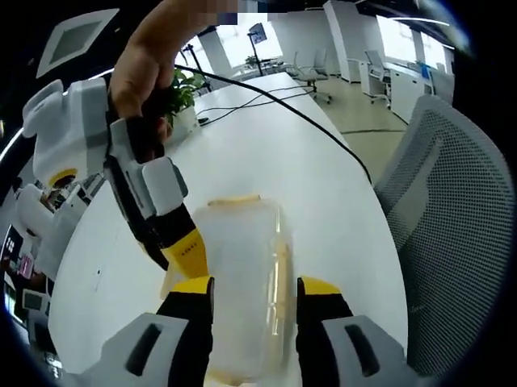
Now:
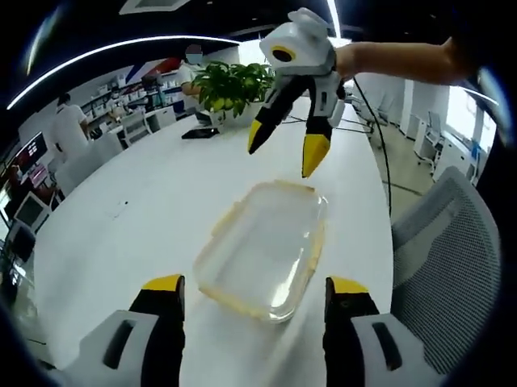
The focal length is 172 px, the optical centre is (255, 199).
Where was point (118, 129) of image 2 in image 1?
[76, 189]
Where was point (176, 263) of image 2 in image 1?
hidden
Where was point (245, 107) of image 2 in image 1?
[174, 120]
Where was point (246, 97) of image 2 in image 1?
[172, 110]
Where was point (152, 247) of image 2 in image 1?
[135, 312]
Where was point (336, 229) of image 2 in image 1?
[309, 220]
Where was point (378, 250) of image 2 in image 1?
[368, 225]
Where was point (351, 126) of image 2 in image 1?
[292, 92]
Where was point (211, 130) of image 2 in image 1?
hidden
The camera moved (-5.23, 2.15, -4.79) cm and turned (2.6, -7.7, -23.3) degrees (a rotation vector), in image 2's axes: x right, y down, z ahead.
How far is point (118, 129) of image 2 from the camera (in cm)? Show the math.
In image 1: (76, 189)
Lens distortion: too large to triangulate
Depth by eye ≈ 204.1 cm
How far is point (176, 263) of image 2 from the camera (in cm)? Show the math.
In image 1: hidden, so can't triangulate
Depth by eye ≈ 23.0 cm
